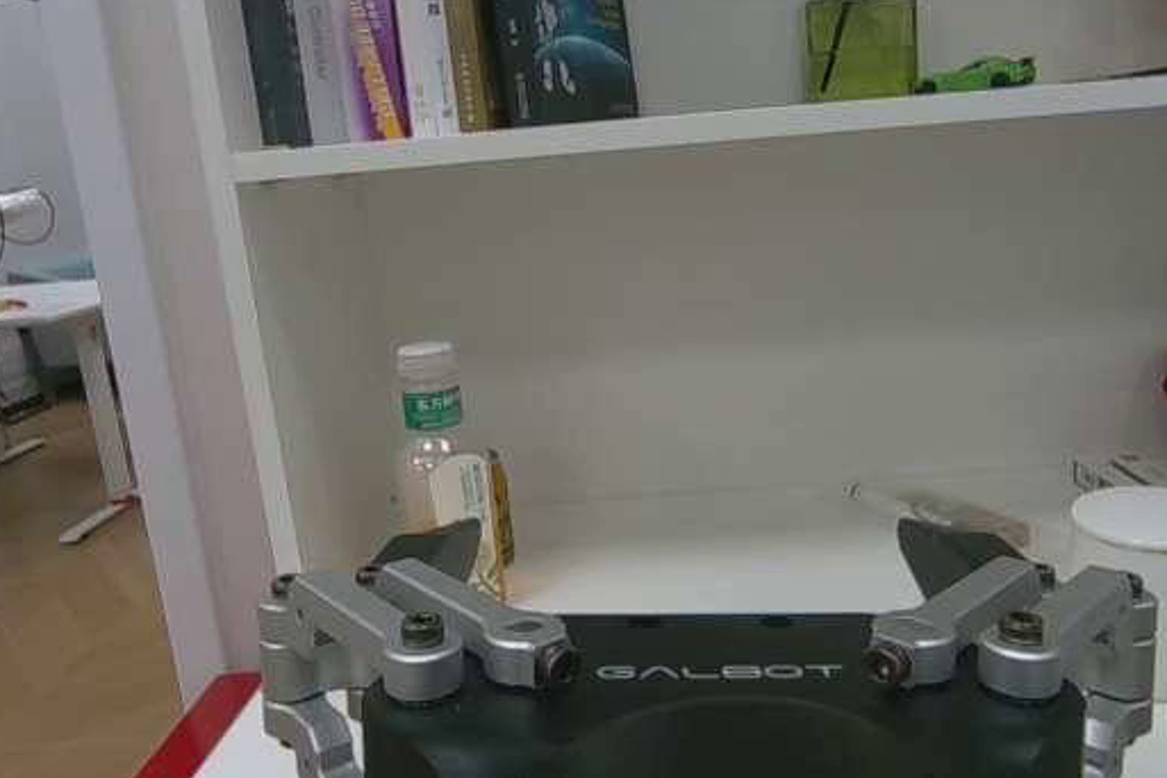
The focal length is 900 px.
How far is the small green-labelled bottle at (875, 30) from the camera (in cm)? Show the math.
True span ≈ 8.9 cm
Opposite edges: (806, 30), (915, 30)
Apparent span = 915 − 806 = 109 px
Depth = focal length × true span ÷ apparent span = 900 × 8.9 ÷ 109 = 73.5 cm
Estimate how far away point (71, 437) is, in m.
4.092
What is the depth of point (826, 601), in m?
0.648
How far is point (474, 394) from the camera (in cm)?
84.3
